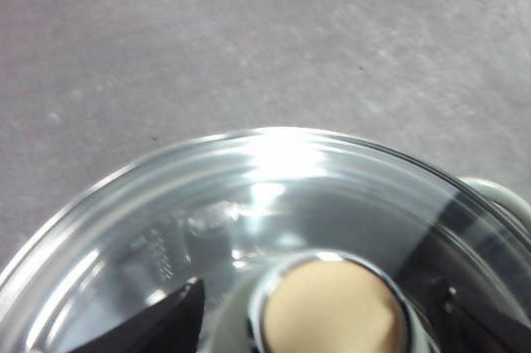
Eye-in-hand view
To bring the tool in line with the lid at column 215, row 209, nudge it left.
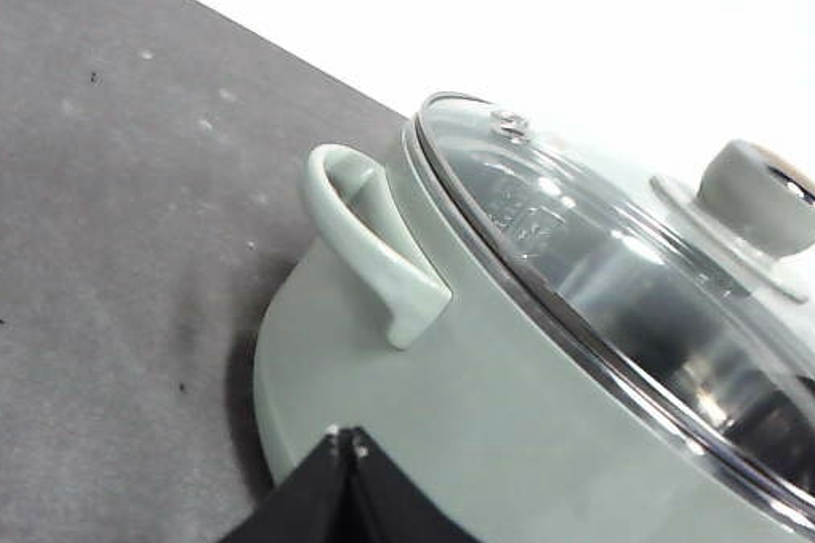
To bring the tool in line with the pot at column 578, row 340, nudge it right.
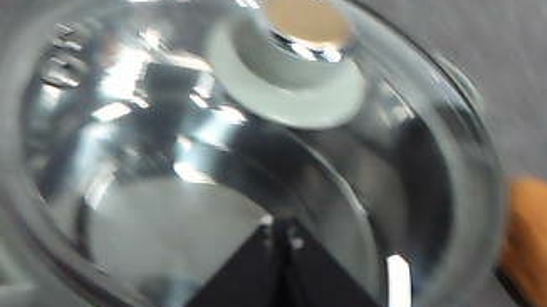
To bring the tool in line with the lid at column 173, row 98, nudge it left.
